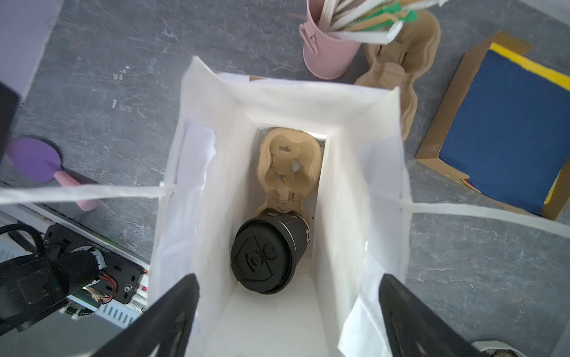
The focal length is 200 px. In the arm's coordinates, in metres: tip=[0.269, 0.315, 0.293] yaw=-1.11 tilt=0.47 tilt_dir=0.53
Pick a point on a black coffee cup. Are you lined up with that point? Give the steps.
Black coffee cup: at (272, 238)
Spot straight below the gripper: (291, 204)
Gap right in the image ≈ -0.021 m
Gap up in the image ≈ -0.022 m
Image right, in the arm's axes = (cos(yaw), sin(yaw)) = (cos(-1.11), sin(-1.11)) = (0.445, -0.896)
Image up, in the arm's axes = (-sin(yaw), cos(yaw)) = (0.896, 0.445)
Move = gap right × image right + gap up × image up = -0.021 × (0.445, -0.896) + (-0.022) × (0.896, 0.445) = (-0.029, 0.009) m
New position = tip + move = (0.269, 0.315) + (-0.029, 0.009) = (0.240, 0.324) m
Distance to move = √((-0.029)² + 0.009²) = 0.030 m
Lined up (within 0.02 m)? 0.030 ≥ 0.02, so no
